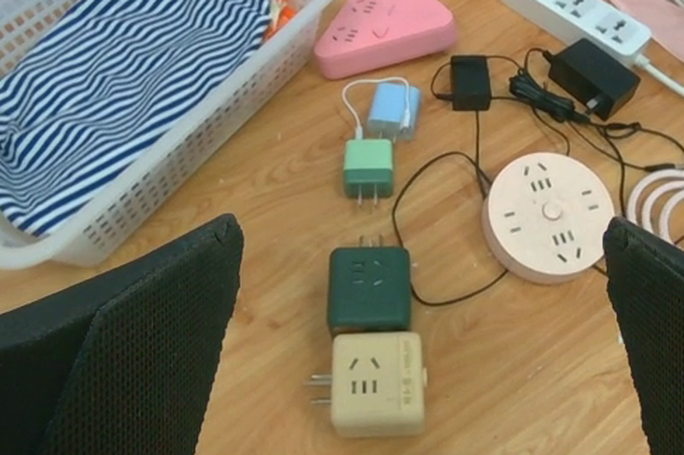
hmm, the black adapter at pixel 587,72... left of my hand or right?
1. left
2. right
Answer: 2. right
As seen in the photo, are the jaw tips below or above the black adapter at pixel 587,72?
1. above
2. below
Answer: 2. below
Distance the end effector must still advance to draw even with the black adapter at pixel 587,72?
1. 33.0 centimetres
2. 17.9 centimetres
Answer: 1. 33.0 centimetres
